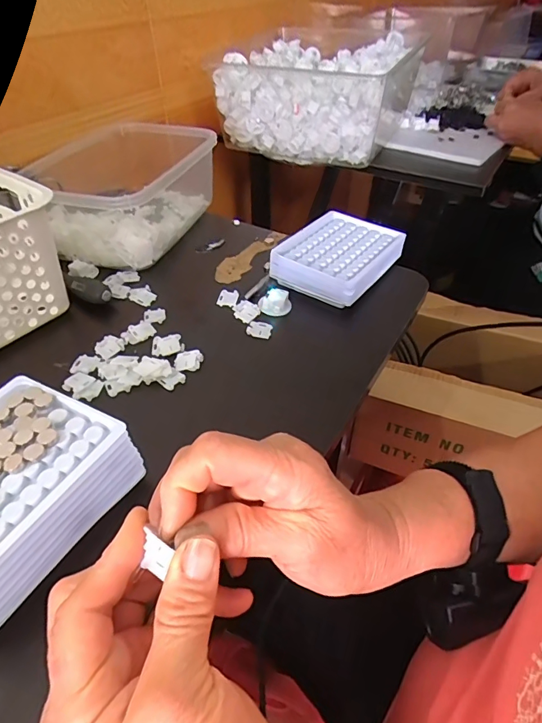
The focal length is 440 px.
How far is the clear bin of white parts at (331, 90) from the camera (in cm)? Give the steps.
Endpoints: (211, 80), (414, 85)
Real size ~ 35.0 cm
Size in the image = sqrt((414 - 211)**2 + (85 - 80)**2) = 203 px
Distance from the camera = focal length * real size / size in the image = 440 * 35.0 / 203 = 75.9 cm
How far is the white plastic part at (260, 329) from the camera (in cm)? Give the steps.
Endpoints: (246, 327), (271, 332)
Real size ~ 2.5 cm
Size in the image = sqrt((271 - 246)**2 + (332 - 327)**2) = 25 px
Distance from the camera = focal length * real size / size in the image = 440 * 2.5 / 25 = 44.0 cm
